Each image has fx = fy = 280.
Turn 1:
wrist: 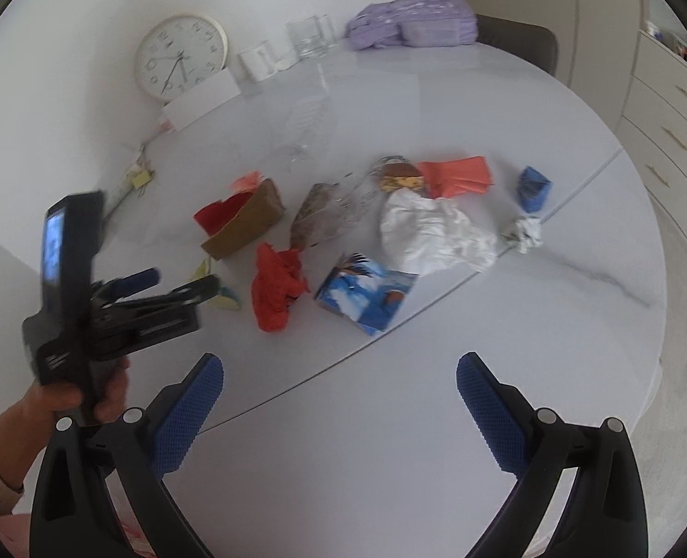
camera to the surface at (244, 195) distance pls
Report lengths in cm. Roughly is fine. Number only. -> 30
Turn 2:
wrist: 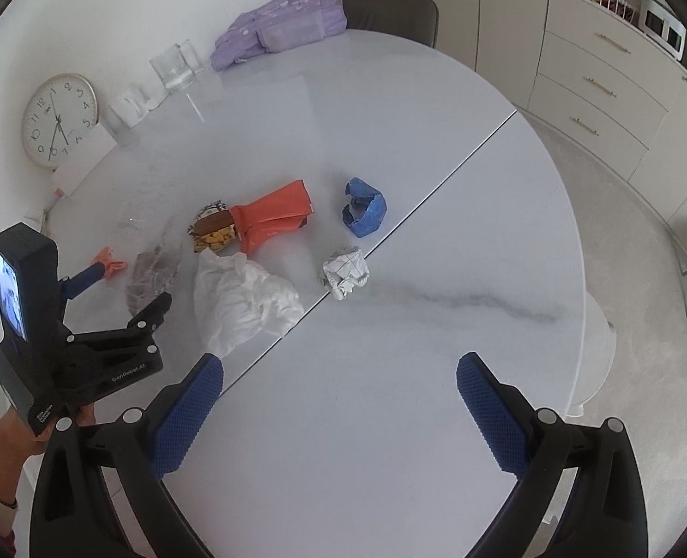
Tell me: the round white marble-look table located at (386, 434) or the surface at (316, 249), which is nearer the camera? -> round white marble-look table located at (386, 434)
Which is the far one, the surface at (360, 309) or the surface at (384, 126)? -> surface at (384, 126)
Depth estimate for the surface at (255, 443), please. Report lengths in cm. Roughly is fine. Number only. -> 18
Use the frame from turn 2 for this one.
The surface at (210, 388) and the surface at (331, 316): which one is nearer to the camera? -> surface at (210, 388)
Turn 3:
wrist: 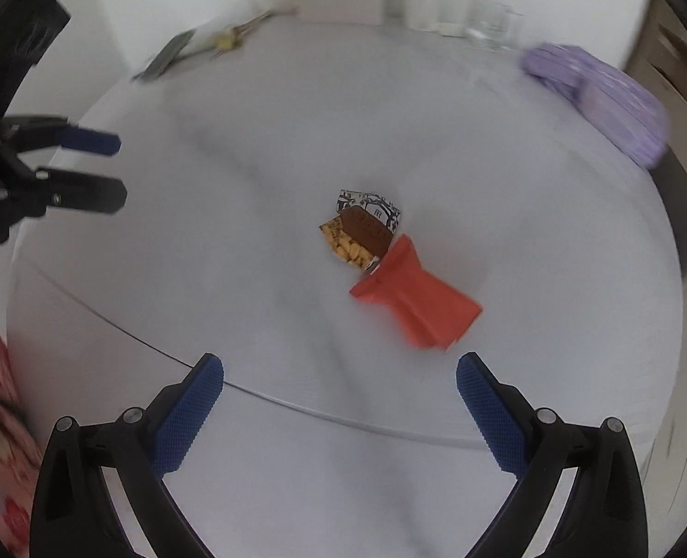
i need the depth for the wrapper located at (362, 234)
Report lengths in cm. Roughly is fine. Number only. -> 20
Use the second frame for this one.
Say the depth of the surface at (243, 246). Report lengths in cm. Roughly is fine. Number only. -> 25
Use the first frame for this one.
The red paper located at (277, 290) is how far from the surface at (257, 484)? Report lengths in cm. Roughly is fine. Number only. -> 17
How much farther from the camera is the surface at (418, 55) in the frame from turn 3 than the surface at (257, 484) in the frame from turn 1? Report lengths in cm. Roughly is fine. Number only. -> 18
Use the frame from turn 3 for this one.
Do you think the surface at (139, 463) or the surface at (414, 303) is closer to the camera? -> surface at (139, 463)
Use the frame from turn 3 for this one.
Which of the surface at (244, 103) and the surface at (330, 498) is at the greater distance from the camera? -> surface at (244, 103)
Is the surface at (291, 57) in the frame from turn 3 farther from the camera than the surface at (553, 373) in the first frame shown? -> Yes.
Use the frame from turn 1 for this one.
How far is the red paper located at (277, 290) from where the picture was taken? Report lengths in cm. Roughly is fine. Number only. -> 23
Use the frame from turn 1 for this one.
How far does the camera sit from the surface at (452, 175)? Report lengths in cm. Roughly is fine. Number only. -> 26
